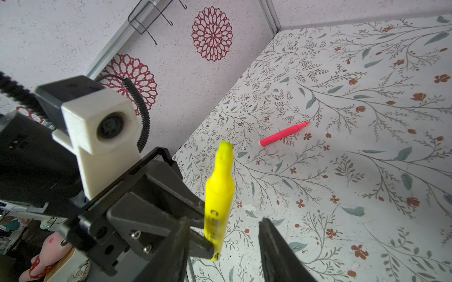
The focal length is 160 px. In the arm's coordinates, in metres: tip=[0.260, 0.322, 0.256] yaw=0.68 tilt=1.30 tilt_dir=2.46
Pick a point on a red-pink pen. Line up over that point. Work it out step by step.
Red-pink pen: at (292, 129)
Where the gripper would land: (222, 226)
Error right in the picture ≈ 0.041 m
Error up in the picture ≈ 0.234 m
Picture right, in the arm's axes = (cos(yaw), sin(yaw)) = (cos(0.68), sin(0.68)) = (0.778, 0.629)
Picture up, in the arm's axes = (-sin(yaw), cos(yaw)) = (-0.629, 0.778)
Move = error right × picture right + error up × picture up = 0.041 × (0.778, 0.629) + 0.234 × (-0.629, 0.778) = (-0.115, 0.208) m
New position = tip + move = (0.260, 0.322) + (-0.115, 0.208) = (0.145, 0.530) m
Length of the move = √((-0.115)² + 0.208²) = 0.238 m
Lined up already (within 0.02 m)? 0.238 ≥ 0.02, so no
